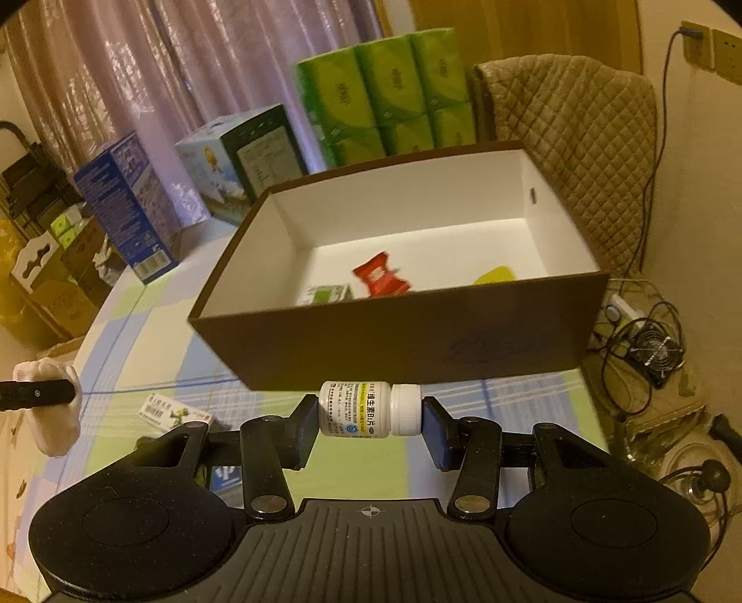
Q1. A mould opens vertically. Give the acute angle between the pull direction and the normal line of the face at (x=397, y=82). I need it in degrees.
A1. About 87°

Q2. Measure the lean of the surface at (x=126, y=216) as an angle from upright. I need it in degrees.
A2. About 1°

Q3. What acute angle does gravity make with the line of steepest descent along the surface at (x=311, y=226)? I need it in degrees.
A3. About 1°

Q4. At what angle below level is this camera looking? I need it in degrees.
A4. About 43°

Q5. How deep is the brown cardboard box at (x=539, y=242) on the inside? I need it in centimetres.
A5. About 12 cm

